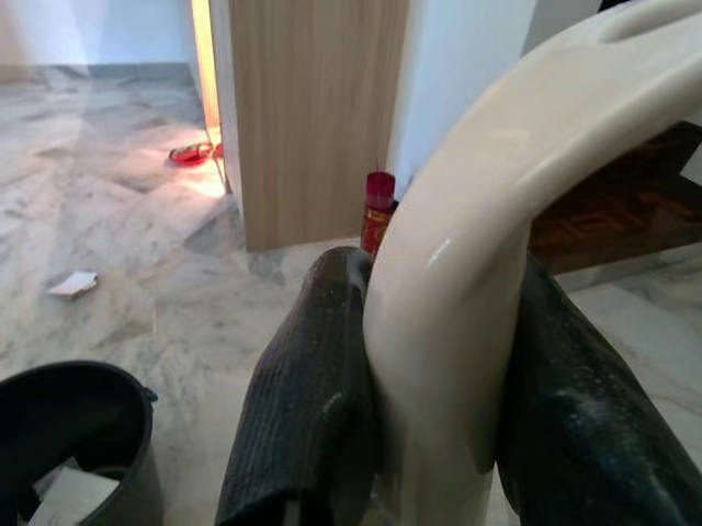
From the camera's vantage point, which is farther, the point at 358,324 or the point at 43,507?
the point at 43,507

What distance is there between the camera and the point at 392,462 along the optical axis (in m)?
0.07

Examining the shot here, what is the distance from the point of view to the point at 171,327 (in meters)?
1.12

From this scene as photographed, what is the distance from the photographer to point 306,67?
1125 mm

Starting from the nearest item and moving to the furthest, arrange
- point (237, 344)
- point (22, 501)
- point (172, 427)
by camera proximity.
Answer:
point (22, 501), point (172, 427), point (237, 344)

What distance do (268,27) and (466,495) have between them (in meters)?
1.15

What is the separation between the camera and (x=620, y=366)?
0.06 metres

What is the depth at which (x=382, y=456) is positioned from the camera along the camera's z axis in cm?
6.6

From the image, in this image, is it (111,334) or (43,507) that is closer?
(43,507)

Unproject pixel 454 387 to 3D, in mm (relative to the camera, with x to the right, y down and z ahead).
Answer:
(14, 18, 60)

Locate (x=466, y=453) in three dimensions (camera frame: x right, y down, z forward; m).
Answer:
(0.018, 0.030, 0.068)

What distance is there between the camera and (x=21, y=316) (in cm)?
111.1

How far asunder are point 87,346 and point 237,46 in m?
0.80

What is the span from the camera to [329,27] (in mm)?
1093

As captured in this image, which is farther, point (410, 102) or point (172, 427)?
point (410, 102)

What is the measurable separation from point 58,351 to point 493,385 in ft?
4.00

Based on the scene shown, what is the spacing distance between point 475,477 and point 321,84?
120.3 cm

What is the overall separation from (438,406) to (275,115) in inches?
47.04

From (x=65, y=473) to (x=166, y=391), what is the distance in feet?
0.75

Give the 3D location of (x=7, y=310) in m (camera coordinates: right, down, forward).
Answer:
(-0.873, 0.133, 1.124)

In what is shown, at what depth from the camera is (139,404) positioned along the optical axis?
702 millimetres

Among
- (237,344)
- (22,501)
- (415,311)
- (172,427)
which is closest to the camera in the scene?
(415,311)

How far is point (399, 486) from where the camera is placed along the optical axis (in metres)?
0.07
